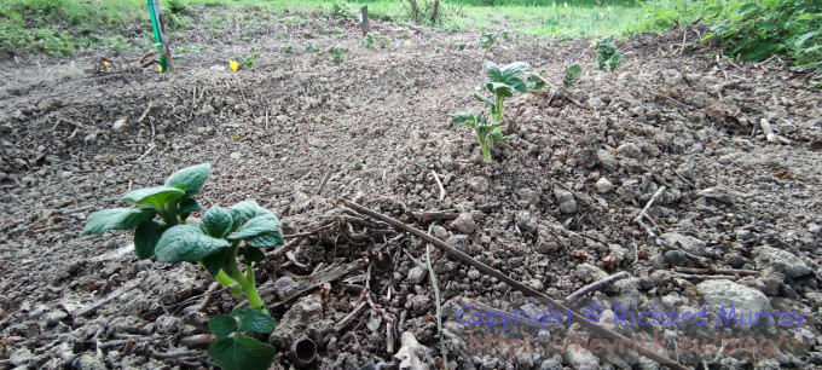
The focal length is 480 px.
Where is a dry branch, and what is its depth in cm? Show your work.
Position in the image: (596, 287)
Edges: (566, 300), (626, 272)
Size in pixels = √((626 − 566)² + (300 − 272)²) = 66 px
True size ≈ 5.5 cm
Distance from the camera = focal length × true size / size in pixels = 480 × 5.5 / 66 = 40.0 cm
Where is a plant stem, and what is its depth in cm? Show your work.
Position in the image: (244, 279)
Edges: (231, 246), (261, 310)
Size in pixels = √((261 − 231)² + (310 − 246)²) = 71 px
True size ≈ 5.2 cm
Distance from the camera = focal length × true size / size in pixels = 480 × 5.2 / 71 = 35.2 cm
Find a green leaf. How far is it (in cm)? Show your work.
Position in the image: (186, 244)
Edges: (155, 248), (230, 243)
Size in pixels = √((230 − 155)² + (248 − 243)²) = 75 px
True size ≈ 4.6 cm
Distance from the camera = focal length × true size / size in pixels = 480 × 4.6 / 75 = 29.4 cm
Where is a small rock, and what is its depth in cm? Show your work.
Position in the image: (733, 296)
Edges: (696, 287), (770, 306)
Size in pixels = √((770 − 696)² + (306 − 287)²) = 76 px
True size ≈ 6.0 cm
Distance from the camera = focal length × true size / size in pixels = 480 × 6.0 / 76 = 37.9 cm
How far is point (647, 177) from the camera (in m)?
0.532
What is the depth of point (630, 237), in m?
0.464
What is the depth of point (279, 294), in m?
0.401
